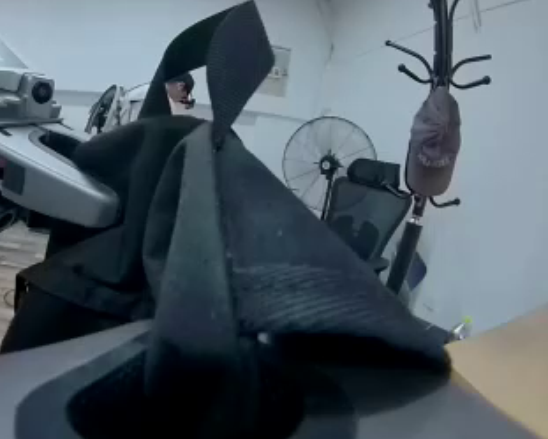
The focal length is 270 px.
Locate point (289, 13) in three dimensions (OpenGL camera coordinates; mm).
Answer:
(301, 2288, -2552)

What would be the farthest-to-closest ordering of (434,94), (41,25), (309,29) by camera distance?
(309,29), (41,25), (434,94)

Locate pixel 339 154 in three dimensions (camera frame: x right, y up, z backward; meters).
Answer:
(0.546, 0.523, -2.194)

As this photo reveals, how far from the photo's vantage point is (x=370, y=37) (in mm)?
2166

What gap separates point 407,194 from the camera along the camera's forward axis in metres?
1.567

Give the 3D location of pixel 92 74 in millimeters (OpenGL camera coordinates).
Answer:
(-1766, 1468, -2013)

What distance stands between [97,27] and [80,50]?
0.307 meters

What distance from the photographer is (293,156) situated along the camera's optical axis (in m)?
2.339

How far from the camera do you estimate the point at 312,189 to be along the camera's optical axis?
241.8 cm

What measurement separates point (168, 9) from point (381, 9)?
81.86 inches

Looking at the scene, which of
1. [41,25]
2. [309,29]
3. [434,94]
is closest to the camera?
[434,94]

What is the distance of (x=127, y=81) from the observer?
2.184 m

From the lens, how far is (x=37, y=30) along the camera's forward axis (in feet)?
5.282

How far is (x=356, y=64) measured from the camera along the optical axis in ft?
7.829

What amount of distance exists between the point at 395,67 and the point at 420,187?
1.761 m

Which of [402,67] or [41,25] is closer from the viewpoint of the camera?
[402,67]

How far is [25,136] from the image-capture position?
0.118 m

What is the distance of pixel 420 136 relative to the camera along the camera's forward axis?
0.633m

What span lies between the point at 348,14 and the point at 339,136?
59.55 inches

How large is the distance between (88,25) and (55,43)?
40.8 cm

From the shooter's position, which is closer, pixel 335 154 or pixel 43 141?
pixel 43 141

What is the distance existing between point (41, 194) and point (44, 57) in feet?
10.303
